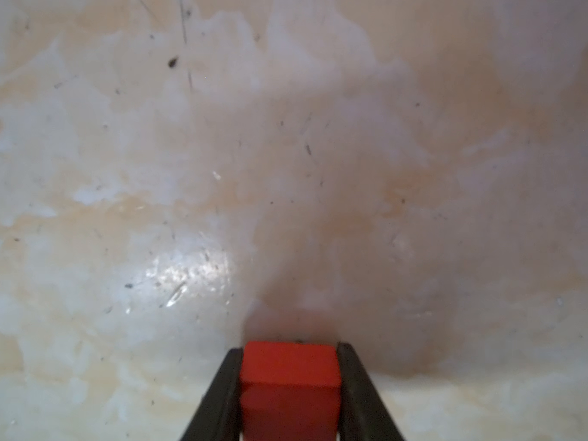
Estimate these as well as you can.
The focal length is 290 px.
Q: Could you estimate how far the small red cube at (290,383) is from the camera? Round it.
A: 3 inches
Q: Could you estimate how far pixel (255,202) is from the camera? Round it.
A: 3 inches
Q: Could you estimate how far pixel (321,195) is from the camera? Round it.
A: 3 inches
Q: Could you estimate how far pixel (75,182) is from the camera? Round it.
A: 3 inches
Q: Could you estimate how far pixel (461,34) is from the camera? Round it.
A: 3 inches
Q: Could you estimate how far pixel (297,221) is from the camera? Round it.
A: 4 inches
